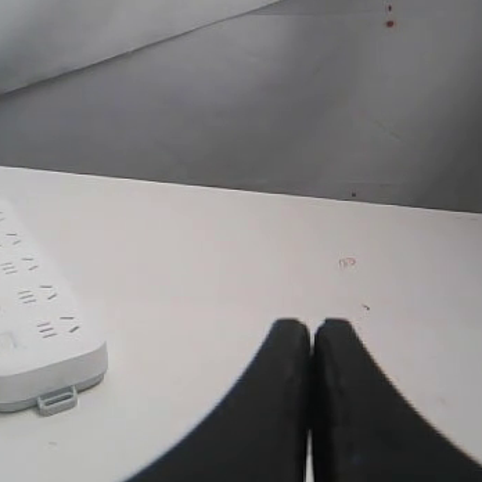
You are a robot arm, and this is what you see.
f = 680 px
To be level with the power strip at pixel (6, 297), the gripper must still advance 30 centimeters.
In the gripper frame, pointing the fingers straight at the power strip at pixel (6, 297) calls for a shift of 19 centimeters to the left and 13 centimeters down.
